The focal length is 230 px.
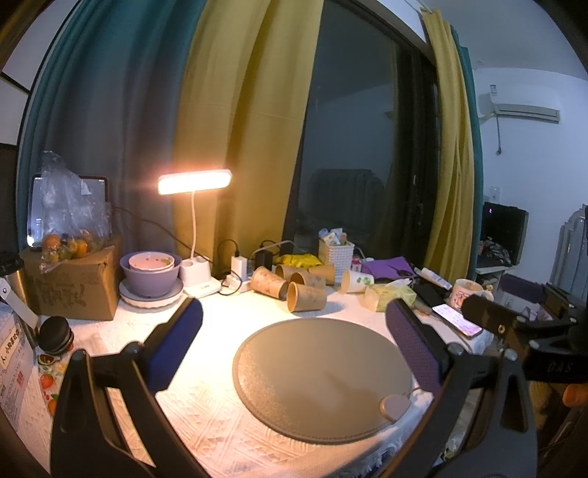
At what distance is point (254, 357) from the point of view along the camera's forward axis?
347mm

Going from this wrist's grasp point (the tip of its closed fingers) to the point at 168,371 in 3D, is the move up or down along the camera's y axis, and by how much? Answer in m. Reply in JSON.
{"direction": "down", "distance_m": 0.021}

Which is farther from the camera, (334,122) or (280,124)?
(334,122)

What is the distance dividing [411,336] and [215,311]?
1.554ft

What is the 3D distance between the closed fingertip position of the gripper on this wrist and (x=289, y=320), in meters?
0.380

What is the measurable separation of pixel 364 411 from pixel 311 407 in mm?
76

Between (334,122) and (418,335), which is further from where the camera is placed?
(334,122)

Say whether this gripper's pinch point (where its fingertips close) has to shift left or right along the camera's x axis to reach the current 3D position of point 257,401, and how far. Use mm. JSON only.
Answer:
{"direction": "left", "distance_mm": 49}

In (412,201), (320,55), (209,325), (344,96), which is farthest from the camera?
(412,201)

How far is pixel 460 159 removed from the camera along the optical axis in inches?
39.16

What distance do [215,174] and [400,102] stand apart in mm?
1300

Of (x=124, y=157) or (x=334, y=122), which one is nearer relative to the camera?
(x=124, y=157)

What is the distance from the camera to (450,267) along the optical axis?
104.6 centimetres

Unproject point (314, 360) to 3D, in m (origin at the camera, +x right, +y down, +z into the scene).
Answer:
(0.038, 0.214, 0.352)

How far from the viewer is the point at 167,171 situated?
18.53 inches

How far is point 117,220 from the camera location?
1.554 feet

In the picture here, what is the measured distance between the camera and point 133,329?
33.4cm

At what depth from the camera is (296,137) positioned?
2.008 ft

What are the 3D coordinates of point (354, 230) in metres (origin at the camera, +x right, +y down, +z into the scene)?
(0.308, -0.036, 1.083)

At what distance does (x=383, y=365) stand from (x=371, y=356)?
3.3cm

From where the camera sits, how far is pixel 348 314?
20.46 inches

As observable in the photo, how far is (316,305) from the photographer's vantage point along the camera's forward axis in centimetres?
51.5

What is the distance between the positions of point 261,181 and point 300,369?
491 mm

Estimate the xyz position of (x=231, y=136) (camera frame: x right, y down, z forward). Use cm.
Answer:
(-16.7, -28.1, 56.1)

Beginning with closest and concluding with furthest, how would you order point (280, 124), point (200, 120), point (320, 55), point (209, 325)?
point (209, 325) < point (200, 120) < point (280, 124) < point (320, 55)

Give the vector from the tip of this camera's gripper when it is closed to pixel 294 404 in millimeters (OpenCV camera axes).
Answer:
(3, 198, 122)

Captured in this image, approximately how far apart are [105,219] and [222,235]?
0.338 m
